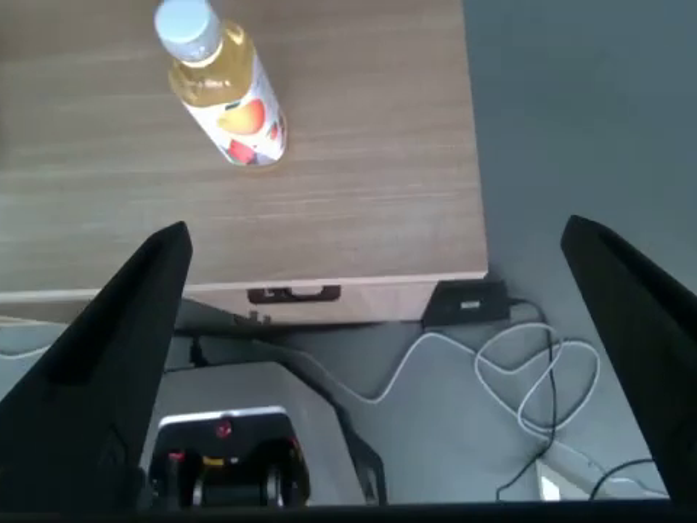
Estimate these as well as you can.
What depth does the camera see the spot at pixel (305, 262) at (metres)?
Somewhere near 0.449 metres.
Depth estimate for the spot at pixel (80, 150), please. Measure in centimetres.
It's 49.4 centimetres away.
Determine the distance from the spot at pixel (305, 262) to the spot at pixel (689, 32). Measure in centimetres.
About 134.6 centimetres, straight-line.
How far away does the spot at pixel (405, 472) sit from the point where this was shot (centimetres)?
I'd say 110.9 centimetres.
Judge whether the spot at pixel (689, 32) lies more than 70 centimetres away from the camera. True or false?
True
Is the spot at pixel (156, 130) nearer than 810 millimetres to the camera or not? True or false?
True
